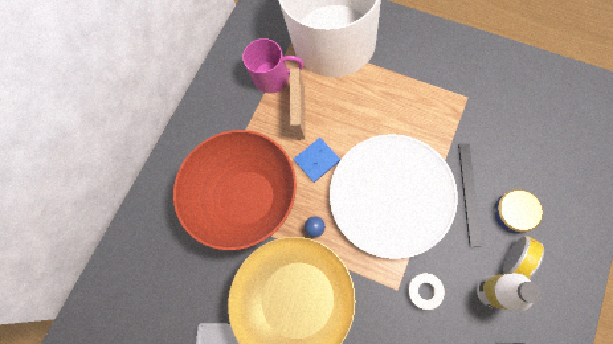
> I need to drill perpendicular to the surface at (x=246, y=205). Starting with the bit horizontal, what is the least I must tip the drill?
About 90 deg
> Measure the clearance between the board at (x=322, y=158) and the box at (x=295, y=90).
About 0.8 inches
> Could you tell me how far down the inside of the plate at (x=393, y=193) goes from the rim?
About 0.7 inches
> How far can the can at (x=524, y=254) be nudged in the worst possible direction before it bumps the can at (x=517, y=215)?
About 0.4 inches
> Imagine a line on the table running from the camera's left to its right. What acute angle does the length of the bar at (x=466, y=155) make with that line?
About 90 deg
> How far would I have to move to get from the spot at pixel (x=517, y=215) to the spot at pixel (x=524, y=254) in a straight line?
About 3.7 inches
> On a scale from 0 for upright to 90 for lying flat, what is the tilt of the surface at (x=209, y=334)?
About 90 deg
